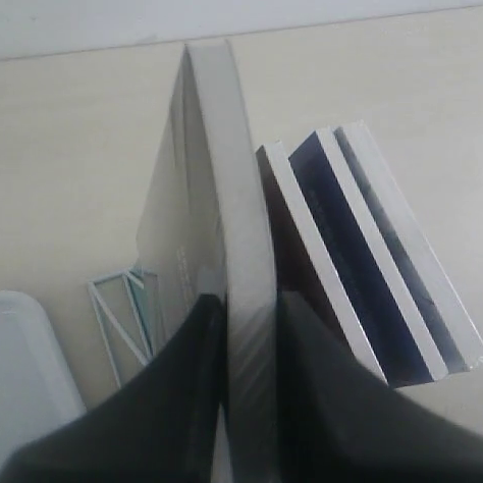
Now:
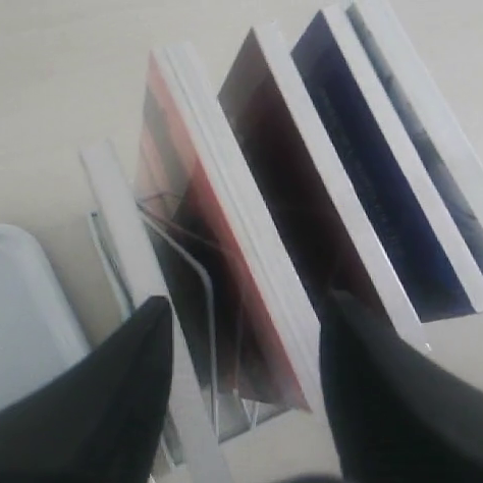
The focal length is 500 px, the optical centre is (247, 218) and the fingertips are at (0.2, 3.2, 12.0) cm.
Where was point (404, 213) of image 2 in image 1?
[376, 295]
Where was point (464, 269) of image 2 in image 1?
[424, 346]
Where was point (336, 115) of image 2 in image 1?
[323, 214]
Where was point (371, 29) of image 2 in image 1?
[352, 147]
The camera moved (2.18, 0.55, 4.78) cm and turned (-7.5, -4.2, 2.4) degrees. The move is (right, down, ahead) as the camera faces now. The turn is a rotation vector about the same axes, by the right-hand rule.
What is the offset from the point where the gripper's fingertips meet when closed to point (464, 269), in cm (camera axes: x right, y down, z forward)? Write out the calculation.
In image 1: (424, 346)
Lens distortion: small
With the camera's turn undone = (424, 346) rotated by (7.5, 4.2, -2.4) degrees = (466, 273)
Shift in y = 273 - 269 = 4 px, too small to triangulate
Depth ~ 19.5 cm
Right of the camera = (x - centre x) * depth / focal length = (464 - 247) * 19.5 / 500 = 8.5 cm
Down from the camera = (y - centre y) * depth / focal length = (269 - 218) * 19.5 / 500 = 2.0 cm
Offset = (right, down, depth) - fingertips = (8.5, 2.0, 19.5) - (0.2, 3.2, 12.0) = (8.3, -1.2, 7.5) cm
Would closing now pinch that exact spot? no
